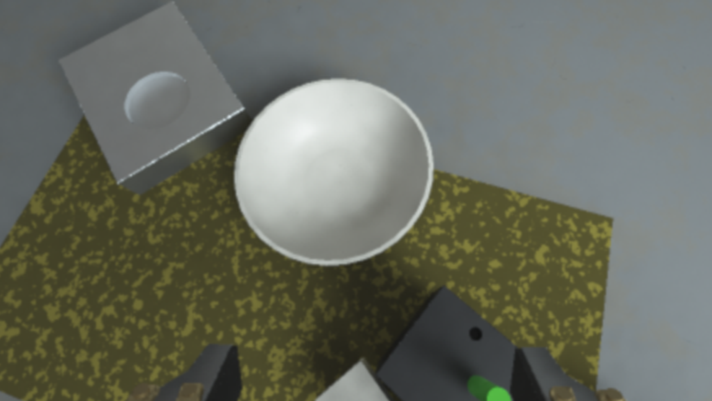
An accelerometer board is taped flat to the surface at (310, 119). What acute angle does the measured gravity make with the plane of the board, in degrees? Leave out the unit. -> 44
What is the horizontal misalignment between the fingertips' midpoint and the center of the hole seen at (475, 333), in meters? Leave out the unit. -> 0.055
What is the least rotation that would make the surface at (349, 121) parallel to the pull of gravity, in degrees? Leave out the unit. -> 50
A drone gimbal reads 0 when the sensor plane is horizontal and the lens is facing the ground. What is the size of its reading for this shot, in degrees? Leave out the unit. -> 17
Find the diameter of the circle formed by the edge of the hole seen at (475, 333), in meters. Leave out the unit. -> 0.007
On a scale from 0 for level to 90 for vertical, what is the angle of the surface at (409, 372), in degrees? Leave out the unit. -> 0
